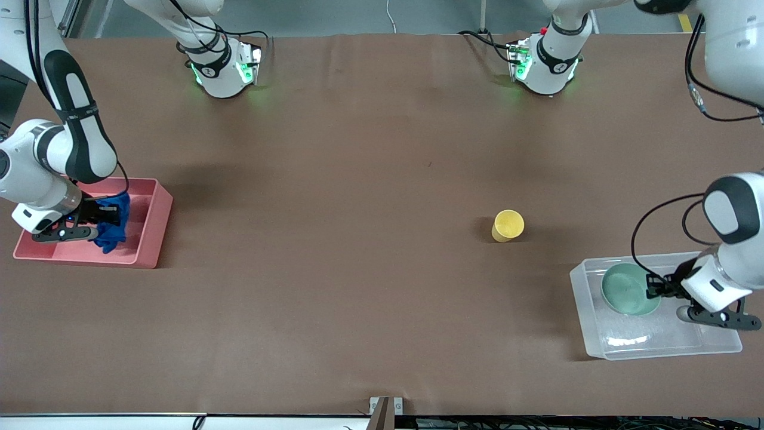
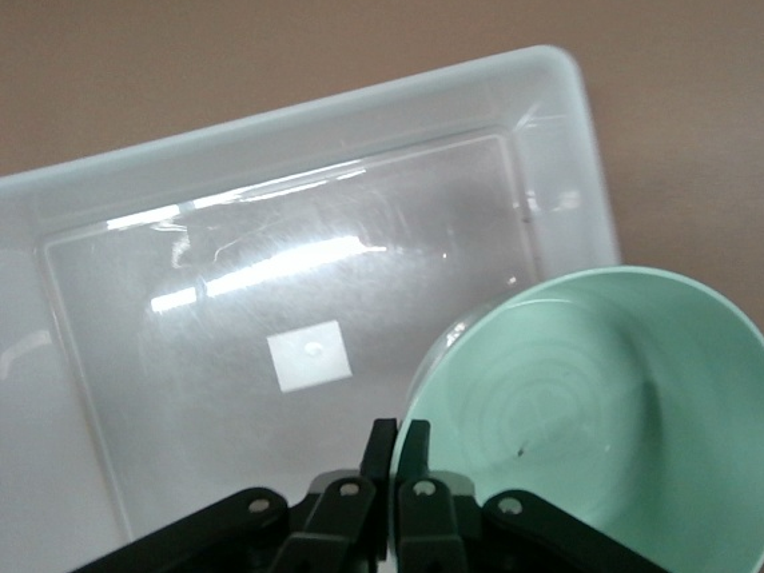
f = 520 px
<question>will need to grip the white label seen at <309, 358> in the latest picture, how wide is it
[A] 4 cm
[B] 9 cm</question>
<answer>[A]</answer>
